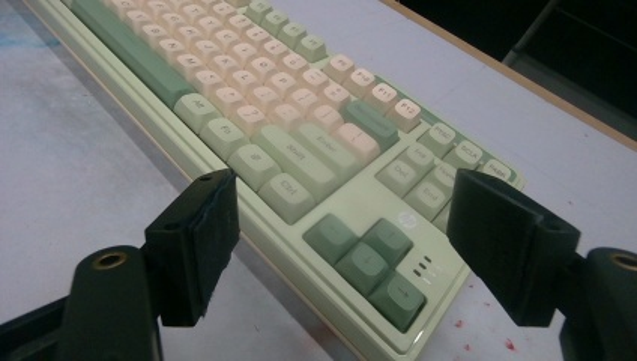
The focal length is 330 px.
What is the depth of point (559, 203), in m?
0.252
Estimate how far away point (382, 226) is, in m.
0.153
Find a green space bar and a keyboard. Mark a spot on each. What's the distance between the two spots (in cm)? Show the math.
Green space bar: pixel (160, 77), depth ≈ 18.3 cm
Keyboard: pixel (263, 106), depth ≈ 18.9 cm
Offset across the image ≈ 5.9 cm
Depth offset = 18.9 − 18.3 = 0.6 cm
Total distance = √(offset across the image² + depth offset²) = √(5.9² + 0.6²) = 5.9 cm
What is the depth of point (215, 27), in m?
0.226
